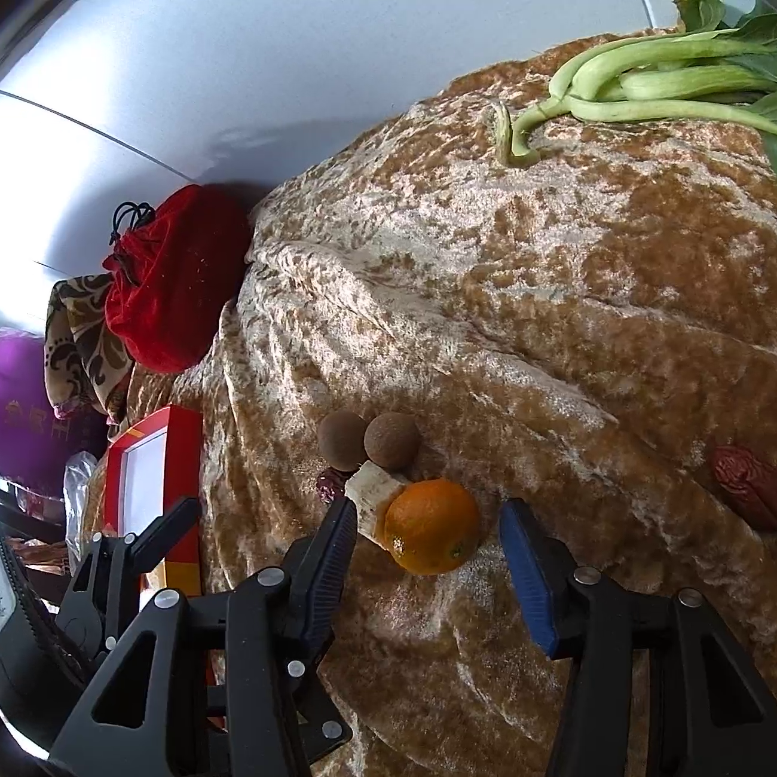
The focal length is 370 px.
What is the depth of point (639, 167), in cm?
10.5
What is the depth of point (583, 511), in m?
0.10
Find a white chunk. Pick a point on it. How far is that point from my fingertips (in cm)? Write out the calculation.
Where the fingertips would meet: at (428, 512), depth ≈ 12.9 cm
White chunk: at (372, 488), depth ≈ 13.1 cm
Forward = object depth − fingertip depth = 13.1 − 12.9 = 0.2 cm
Right of the fingertips ≈ -2.0 cm
Down from the fingertips ≈ -0.8 cm
Distance = √(forward² + right² + down²) = √(0.2² + (-2.0)² + (-0.8)²) = 2.2 cm
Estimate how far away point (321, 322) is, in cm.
18.3
